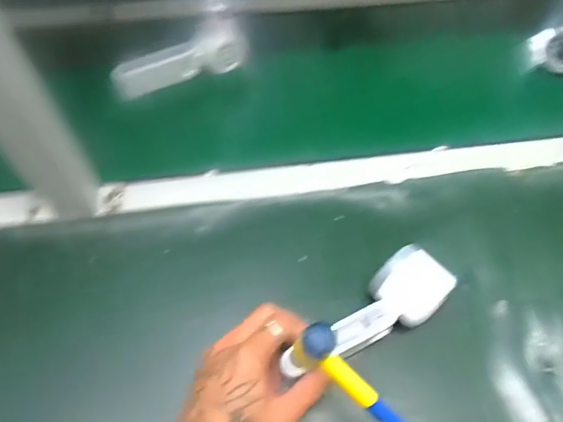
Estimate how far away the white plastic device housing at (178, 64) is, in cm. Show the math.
Endpoints: (111, 82), (246, 37)
Actual span ≈ 18.3 cm
Span in pixels = sqrt((246 - 111)^2 + (82 - 37)^2) = 142 px
Focal length ≈ 440 px
Distance from the camera = focal length * actual span / span in pixels = 440 * 18.3 / 142 = 56.7 cm
